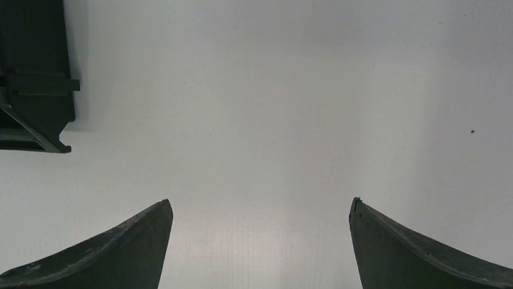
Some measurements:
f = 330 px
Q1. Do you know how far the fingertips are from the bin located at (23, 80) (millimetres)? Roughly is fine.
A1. 198 millimetres

